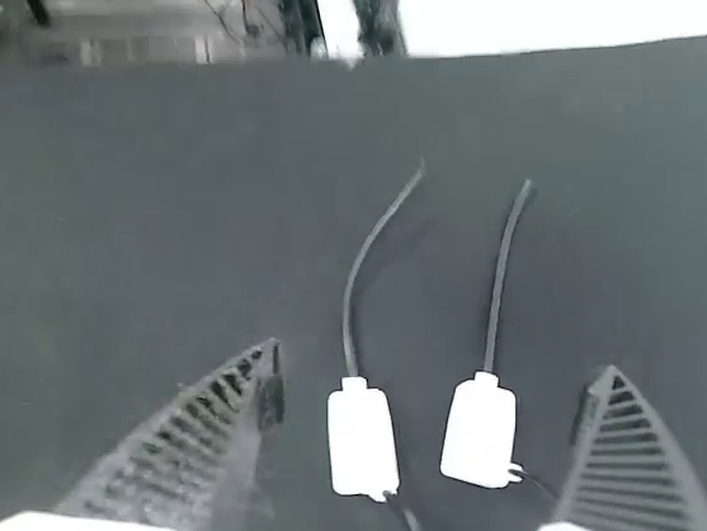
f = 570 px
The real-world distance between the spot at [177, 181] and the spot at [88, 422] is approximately 15 cm.
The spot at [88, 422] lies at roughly 30 cm from the camera.
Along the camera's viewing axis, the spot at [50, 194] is 34 cm out.
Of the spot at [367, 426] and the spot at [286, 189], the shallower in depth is the spot at [367, 426].
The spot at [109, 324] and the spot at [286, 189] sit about 13 cm from each other.
